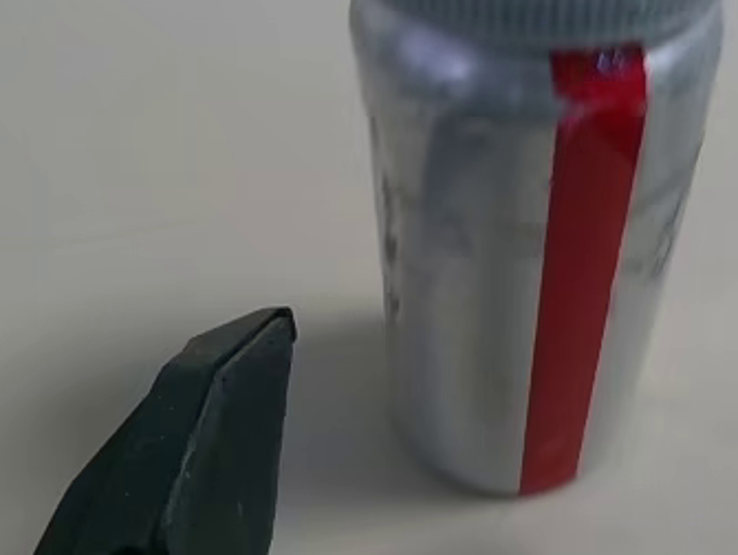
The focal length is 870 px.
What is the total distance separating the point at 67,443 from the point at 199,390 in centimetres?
10.0

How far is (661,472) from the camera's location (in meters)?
0.164

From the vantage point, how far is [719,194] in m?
0.209

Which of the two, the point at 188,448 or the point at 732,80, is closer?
the point at 188,448

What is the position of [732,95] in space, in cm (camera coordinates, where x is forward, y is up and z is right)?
(23.2, 5.1, 10.1)

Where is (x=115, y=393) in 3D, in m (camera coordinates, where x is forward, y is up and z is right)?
(0.194, -0.025, -0.054)

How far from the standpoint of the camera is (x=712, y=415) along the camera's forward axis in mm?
171

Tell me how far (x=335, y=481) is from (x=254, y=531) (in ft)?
0.230

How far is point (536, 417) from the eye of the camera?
14.4cm

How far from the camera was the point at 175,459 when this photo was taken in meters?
0.088

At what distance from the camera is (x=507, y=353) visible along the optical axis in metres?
0.131

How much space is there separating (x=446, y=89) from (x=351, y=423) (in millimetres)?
98

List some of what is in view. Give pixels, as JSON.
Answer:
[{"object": "bottle", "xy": [534, 216]}]

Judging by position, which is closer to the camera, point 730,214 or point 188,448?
point 188,448

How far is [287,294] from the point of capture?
0.684ft

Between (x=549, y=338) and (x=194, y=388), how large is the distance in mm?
54

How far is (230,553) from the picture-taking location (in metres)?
0.095
